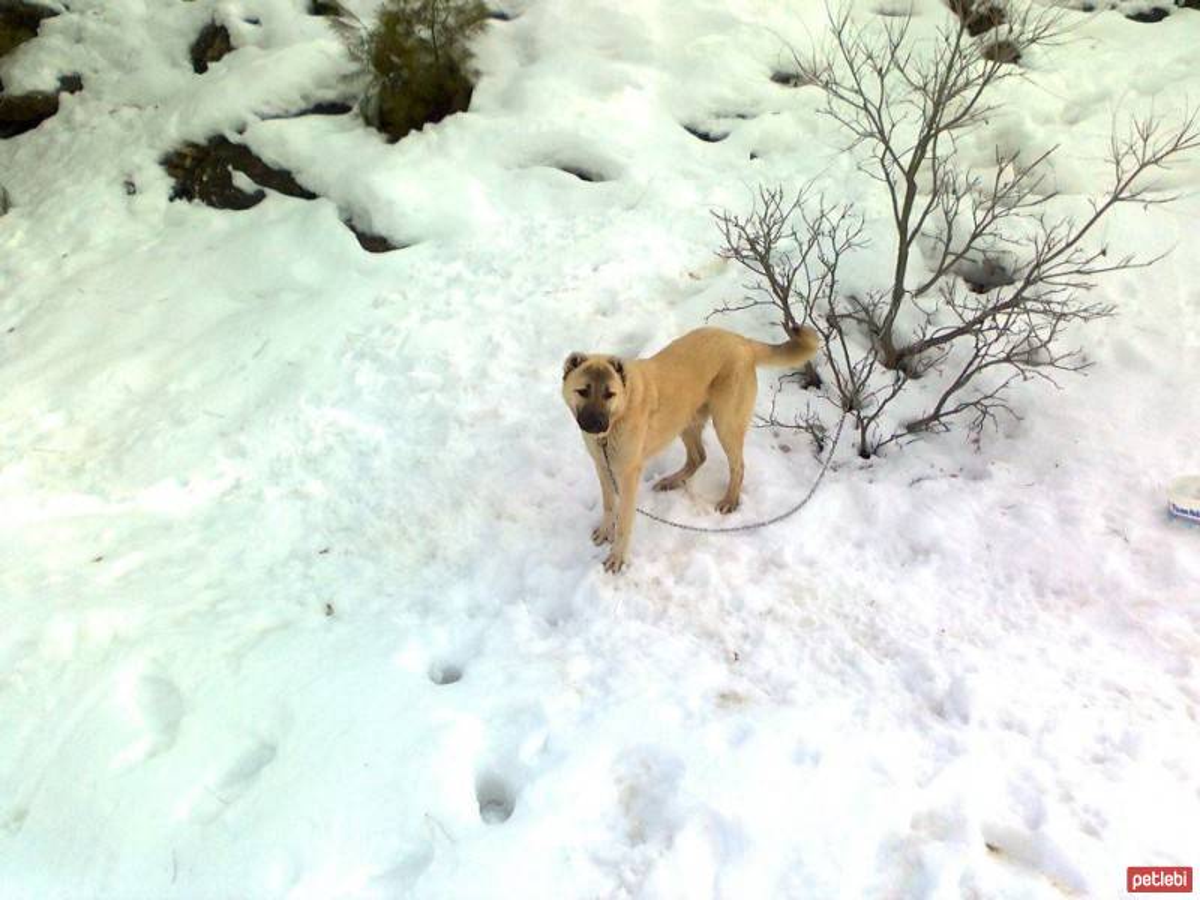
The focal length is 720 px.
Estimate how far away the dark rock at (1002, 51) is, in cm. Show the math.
Opposite edges: (982, 51), (1022, 55)
Real size ≈ 36.6 cm
Apparent size = sqrt((1022 - 982)^2 + (55 - 51)^2) = 40 px
Distance = focal length * real size / apparent size = 720 * 36.6 / 40 = 658.8 cm
